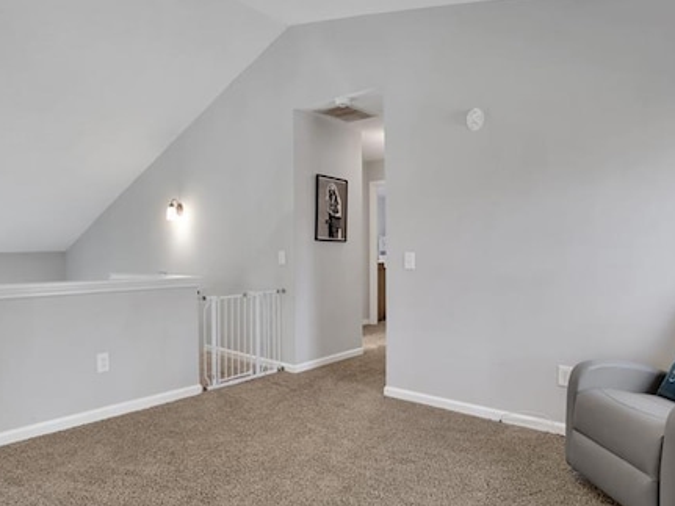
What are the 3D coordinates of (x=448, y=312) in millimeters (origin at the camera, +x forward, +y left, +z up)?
(3640, -755, -409)

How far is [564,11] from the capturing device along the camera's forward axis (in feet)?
10.4

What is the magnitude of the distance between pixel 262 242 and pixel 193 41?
1.82m

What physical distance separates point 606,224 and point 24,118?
4359 millimetres

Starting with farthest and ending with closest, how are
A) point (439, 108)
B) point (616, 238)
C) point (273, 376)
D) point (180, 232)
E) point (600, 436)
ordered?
point (180, 232) > point (273, 376) > point (439, 108) > point (616, 238) > point (600, 436)

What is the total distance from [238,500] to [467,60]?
2.99m

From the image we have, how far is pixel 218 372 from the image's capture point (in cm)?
430

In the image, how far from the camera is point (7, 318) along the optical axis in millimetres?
2857

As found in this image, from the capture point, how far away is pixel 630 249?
2997 millimetres

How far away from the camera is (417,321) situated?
3.79m

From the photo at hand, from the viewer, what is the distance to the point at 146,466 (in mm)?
2624

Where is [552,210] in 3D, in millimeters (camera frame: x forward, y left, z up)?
(3227, -1281, 254)

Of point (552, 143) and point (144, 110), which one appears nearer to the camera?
point (552, 143)

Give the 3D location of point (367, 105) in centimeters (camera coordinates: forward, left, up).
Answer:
(454, -25, 128)

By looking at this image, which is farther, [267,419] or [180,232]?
[180,232]

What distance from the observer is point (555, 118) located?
10.6ft

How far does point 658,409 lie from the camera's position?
7.44 feet

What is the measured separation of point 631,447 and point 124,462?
2.36 metres

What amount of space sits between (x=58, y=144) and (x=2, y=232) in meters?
1.71

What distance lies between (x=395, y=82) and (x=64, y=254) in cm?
518

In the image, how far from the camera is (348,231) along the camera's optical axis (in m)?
5.28

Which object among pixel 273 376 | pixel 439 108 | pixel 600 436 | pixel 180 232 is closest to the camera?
pixel 600 436
